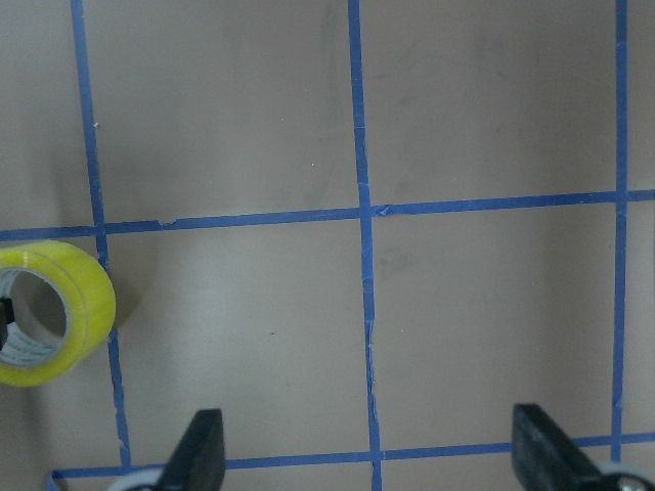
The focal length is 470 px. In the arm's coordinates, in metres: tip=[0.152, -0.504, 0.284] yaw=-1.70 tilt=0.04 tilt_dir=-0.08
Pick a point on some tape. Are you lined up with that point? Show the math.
Tape: at (31, 362)
Going straight down, the gripper lands at: (344, 291)
Error right in the image ≈ -0.250 m
Error up in the image ≈ -0.043 m
Image right, in the arm's axes = (cos(yaw), sin(yaw)) = (cos(-1.70), sin(-1.70)) = (-0.129, -0.992)
Image up, in the arm's axes = (-sin(yaw), cos(yaw)) = (0.992, -0.129)
Move = error right × image right + error up × image up = -0.250 × (-0.129, -0.992) + (-0.043) × (0.992, -0.129) = (-0.010, 0.254) m
Target = tip + move = (0.152, -0.504) + (-0.010, 0.254) = (0.142, -0.250) m
Distance to move = √((-0.010)² + 0.254²) = 0.254 m
Lined up (within 0.02 m)? 0.254 ≥ 0.02, so no
